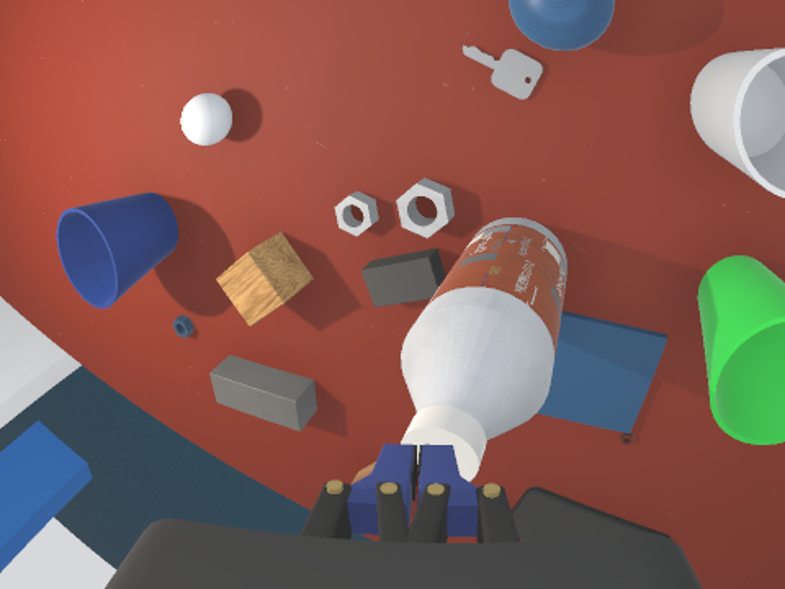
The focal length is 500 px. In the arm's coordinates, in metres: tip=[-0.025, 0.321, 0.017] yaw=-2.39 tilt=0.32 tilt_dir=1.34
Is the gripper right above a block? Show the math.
Block: pixel (404, 277)
Where the gripper would land: (432, 429)
Gap right in the picture ≈ -0.071 m
Gap up in the picture ≈ -0.021 m (measured parallel to the ground, though from here the point appears above the landing spot)
Picture right, in the arm's axes = (cos(yaw), sin(yaw)) = (cos(-2.39), sin(-2.39)) = (-0.731, -0.683)
Picture up, in the arm's axes = (-sin(yaw), cos(yaw)) = (0.683, -0.731)
Move = gap right * picture right + gap up * picture up = -0.071 * (-0.731, -0.683) + (-0.021) * (0.683, -0.731) = (0.038, 0.064) m
Target = tip + move = (-0.025, 0.321) + (0.038, 0.064) = (0.013, 0.385) m
Distance to move = sqrt(0.038^2 + 0.064^2) = 0.074 m
Lined up (within 0.02 m)? 0.074 >= 0.02, so no
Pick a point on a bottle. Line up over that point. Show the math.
Bottle: pixel (486, 341)
Where the gripper would land: (432, 429)
Gap right in the picture ≈ 0.009 m
Gap up in the picture ≈ 0.012 m
Picture right, in the arm's axes = (cos(yaw), sin(yaw)) = (cos(-2.39), sin(-2.39)) = (-0.731, -0.683)
Picture up, in the arm's axes = (-sin(yaw), cos(yaw)) = (0.683, -0.731)
Move = gap right * picture right + gap up * picture up = 0.009 * (-0.731, -0.683) + 0.012 * (0.683, -0.731) = (0.002, -0.015) m
Target = tip + move = (-0.025, 0.321) + (0.002, -0.015) = (-0.023, 0.306) m
Distance to move = sqrt(0.002^2 + (-0.015)^2) = 0.015 m
Lined up before moving (within 0.02 m)? 0.015 < 0.02, so yes
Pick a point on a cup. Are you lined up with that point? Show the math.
Cup: pixel (774, 362)
Where the gripper would land: (432, 429)
Gap right in the picture ≈ 0.176 m
Gap up in the picture ≈ -0.034 m (measured parallel to the ground, though from here the point appears above the landing spot)
Picture right, in the arm's axes = (cos(yaw), sin(yaw)) = (cos(-2.39), sin(-2.39)) = (-0.731, -0.683)
Picture up, in the arm's axes = (-sin(yaw), cos(yaw)) = (0.683, -0.731)
Move = gap right * picture right + gap up * picture up = 0.176 * (-0.731, -0.683) + (-0.034) * (0.683, -0.731) = (-0.152, -0.095) m
Target = tip + move = (-0.025, 0.321) + (-0.152, -0.095) = (-0.177, 0.226) m
Distance to move = sqrt((-0.152)^2 + (-0.095)^2) = 0.179 m
Lined up (within 0.02 m)? 0.179 >= 0.02, so no
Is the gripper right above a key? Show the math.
Key: pixel (509, 71)
Where the gripper would land: (432, 429)
Gap right in the picture ≈ -0.007 m (measured parallel to the ground, though from here the point appears right of the landing spot)
Gap up in the picture ≈ 0.115 m
Picture right, in the arm's axes = (cos(yaw), sin(yaw)) = (cos(-2.39), sin(-2.39)) = (-0.731, -0.683)
Picture up, in the arm's axes = (-sin(yaw), cos(yaw)) = (0.683, -0.731)
Move = gap right * picture right + gap up * picture up = -0.007 * (-0.731, -0.683) + 0.115 * (0.683, -0.731) = (0.084, -0.079) m
Target = tip + move = (-0.025, 0.321) + (0.084, -0.079) = (0.059, 0.242) m
Distance to move = sqrt(0.084^2 + (-0.079)^2) = 0.115 m
Lined up (within 0.02 m)? 0.115 >= 0.02, so no
